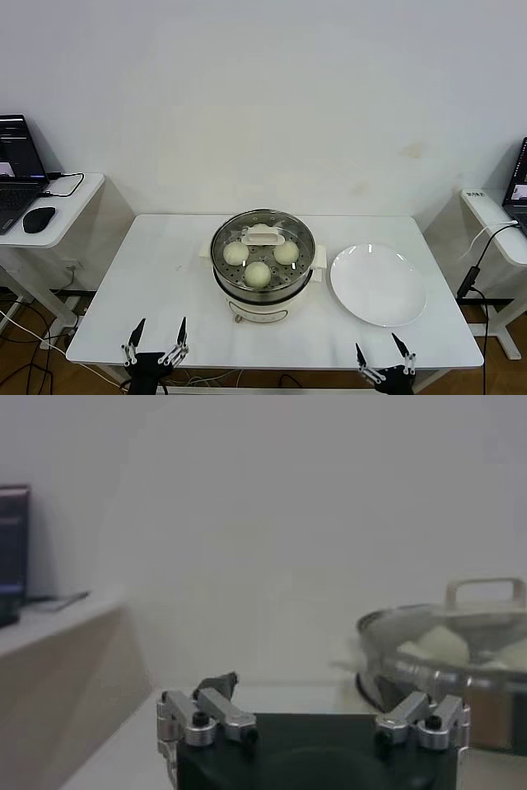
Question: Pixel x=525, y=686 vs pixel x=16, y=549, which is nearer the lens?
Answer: pixel x=525, y=686

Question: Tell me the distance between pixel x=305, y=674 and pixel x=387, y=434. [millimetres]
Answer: 530 millimeters

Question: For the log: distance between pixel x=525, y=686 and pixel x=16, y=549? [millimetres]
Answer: 918 millimeters

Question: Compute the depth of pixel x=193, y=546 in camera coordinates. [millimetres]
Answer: 783 millimeters

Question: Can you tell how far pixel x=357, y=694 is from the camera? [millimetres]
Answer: 426 millimeters

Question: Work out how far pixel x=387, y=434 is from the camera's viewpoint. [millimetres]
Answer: 692 millimeters

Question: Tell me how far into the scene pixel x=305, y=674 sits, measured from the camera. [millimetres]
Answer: 780 millimeters

